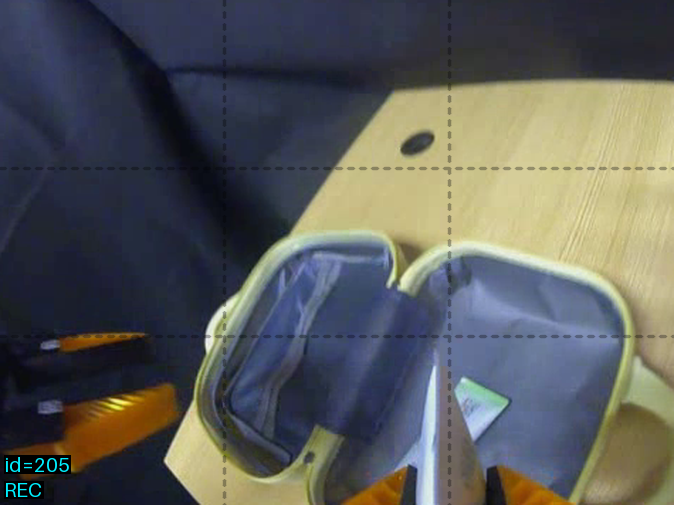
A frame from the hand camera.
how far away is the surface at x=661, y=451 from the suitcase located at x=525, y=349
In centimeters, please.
15.9
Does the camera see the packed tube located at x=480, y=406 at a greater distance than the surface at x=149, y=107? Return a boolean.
false
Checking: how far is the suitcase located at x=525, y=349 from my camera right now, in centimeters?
36.8
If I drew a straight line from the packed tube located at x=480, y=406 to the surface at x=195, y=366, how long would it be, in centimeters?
91.1
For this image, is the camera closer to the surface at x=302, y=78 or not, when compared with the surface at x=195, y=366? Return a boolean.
true
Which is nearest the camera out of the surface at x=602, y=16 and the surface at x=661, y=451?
surface at x=661, y=451
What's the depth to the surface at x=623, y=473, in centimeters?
26.3
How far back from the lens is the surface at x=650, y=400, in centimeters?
24.6
